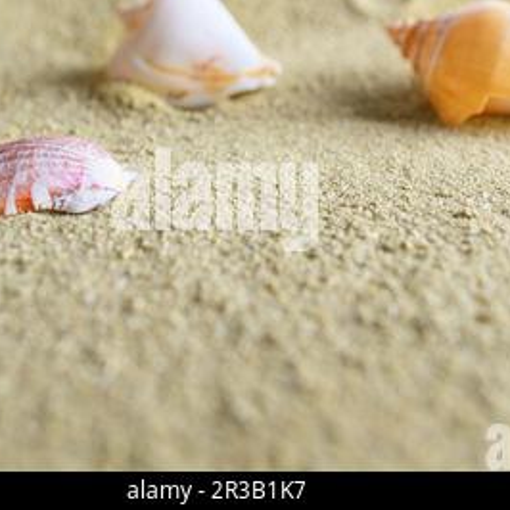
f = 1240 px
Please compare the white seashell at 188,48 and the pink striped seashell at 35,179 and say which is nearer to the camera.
pink striped seashell
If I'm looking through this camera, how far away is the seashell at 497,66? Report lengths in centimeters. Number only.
26.5
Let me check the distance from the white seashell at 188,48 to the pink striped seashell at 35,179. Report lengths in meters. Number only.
0.060
